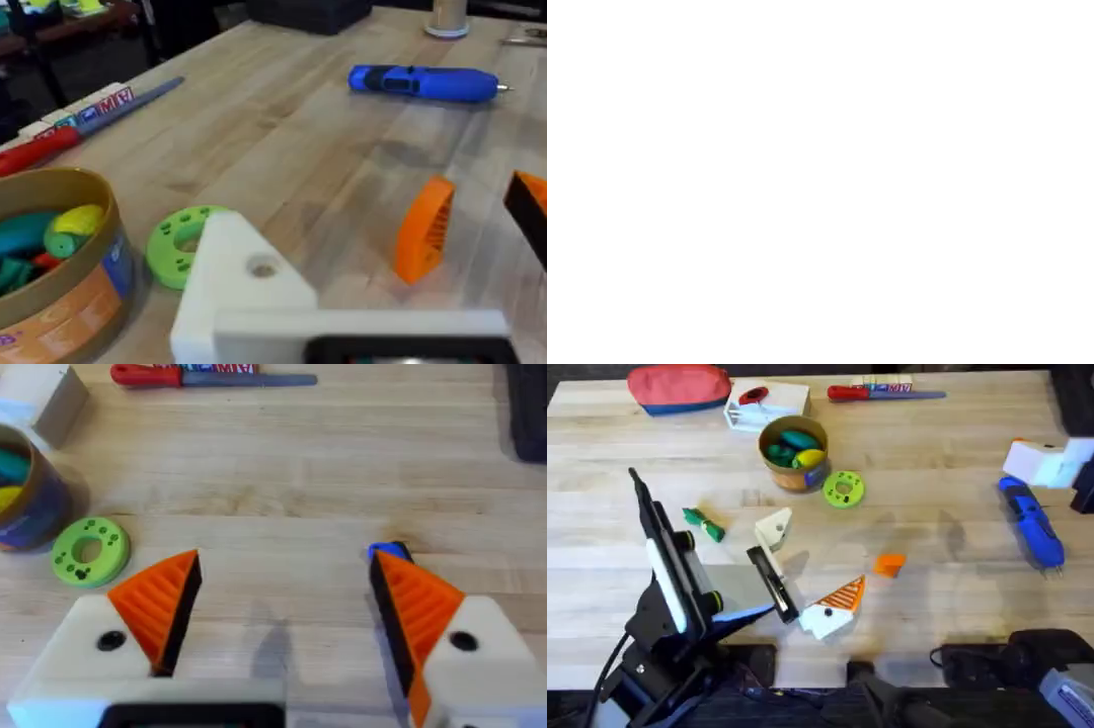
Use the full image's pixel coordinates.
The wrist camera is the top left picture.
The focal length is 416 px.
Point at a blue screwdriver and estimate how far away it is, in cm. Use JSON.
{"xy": [422, 82], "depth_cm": 57.4}
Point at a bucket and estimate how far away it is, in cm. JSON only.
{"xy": [89, 294], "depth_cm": 27.9}
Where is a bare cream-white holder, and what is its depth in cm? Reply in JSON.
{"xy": [238, 284], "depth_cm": 15.4}
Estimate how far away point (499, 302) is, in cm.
32.8
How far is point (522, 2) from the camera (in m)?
1.538
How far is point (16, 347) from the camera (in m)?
0.261
